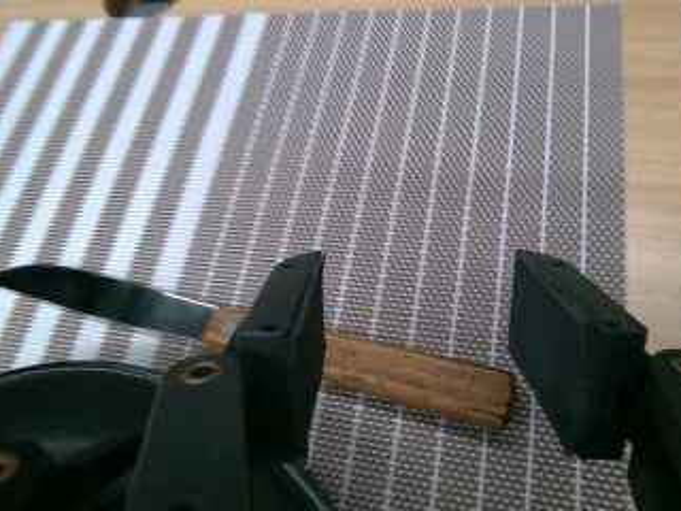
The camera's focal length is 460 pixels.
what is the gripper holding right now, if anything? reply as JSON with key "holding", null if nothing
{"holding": null}
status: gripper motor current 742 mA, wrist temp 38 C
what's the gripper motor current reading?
742 mA
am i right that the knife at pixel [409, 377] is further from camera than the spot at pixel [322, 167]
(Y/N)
N.
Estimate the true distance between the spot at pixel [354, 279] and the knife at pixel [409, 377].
0.041 m.
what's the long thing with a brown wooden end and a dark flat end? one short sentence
It's a knife with a wooden handle.
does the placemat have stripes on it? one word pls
Yes
